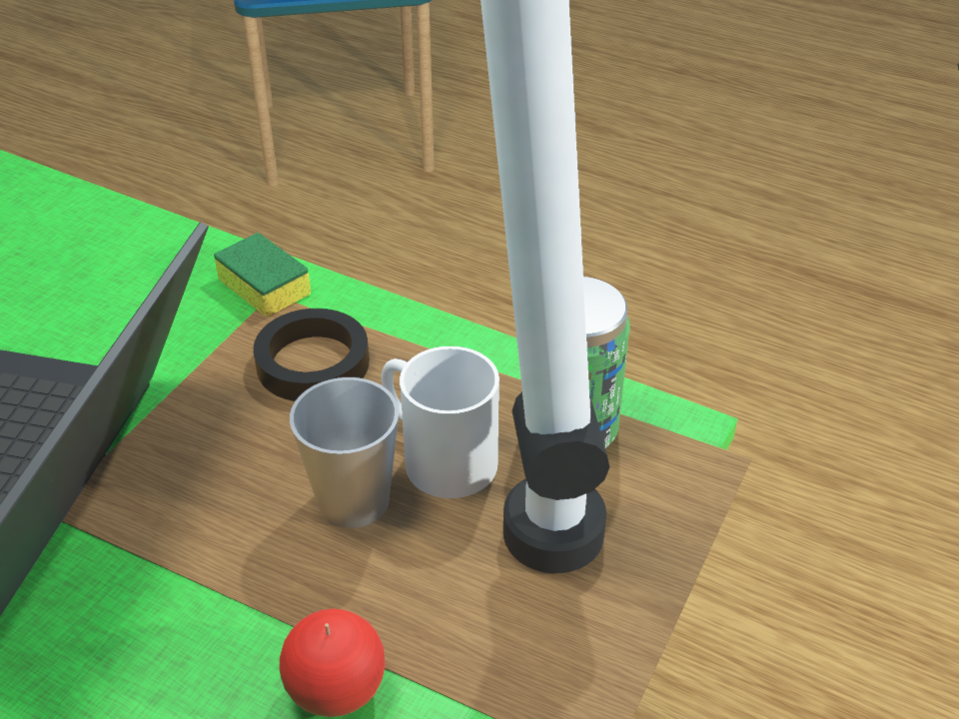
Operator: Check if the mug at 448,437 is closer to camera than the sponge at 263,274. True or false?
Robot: True.
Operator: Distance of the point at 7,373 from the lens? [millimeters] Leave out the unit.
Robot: 1059
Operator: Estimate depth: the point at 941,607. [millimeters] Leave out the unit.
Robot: 1882
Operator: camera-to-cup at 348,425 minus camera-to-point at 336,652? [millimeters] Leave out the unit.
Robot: 172
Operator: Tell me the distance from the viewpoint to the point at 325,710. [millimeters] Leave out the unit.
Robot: 782
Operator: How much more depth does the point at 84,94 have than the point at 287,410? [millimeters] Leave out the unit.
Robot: 2095
